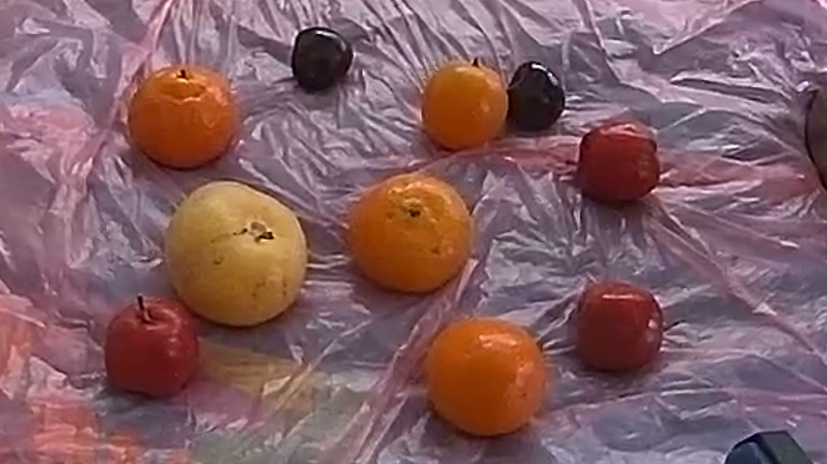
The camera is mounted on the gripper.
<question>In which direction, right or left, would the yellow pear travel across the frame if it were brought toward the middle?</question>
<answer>right</answer>
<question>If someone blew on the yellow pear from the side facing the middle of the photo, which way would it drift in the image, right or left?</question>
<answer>left</answer>
